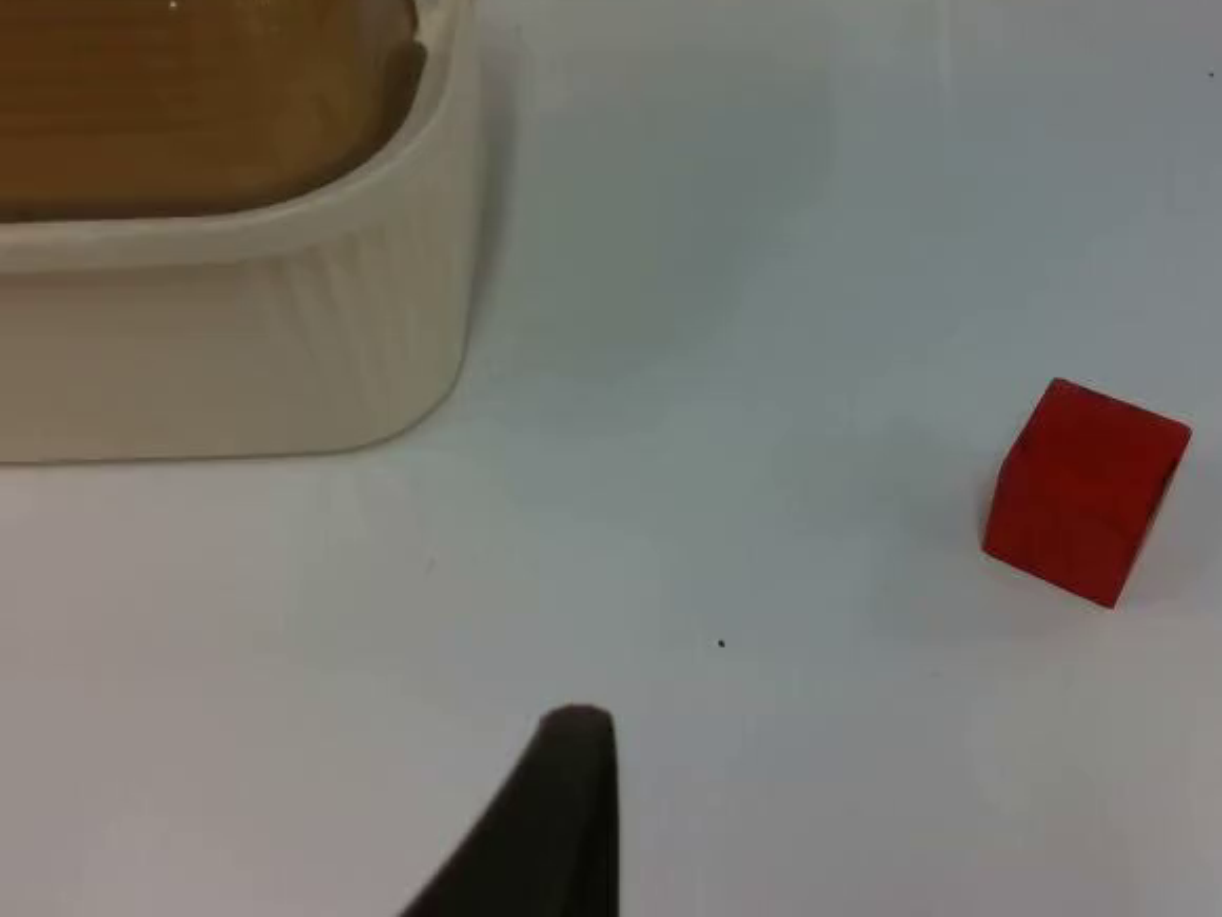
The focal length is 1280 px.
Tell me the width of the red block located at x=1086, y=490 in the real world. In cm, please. 5.0 cm
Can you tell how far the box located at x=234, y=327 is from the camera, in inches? 17.3 in
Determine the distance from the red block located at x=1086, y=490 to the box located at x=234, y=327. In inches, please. 11.4 in
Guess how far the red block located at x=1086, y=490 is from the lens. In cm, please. 41.9 cm
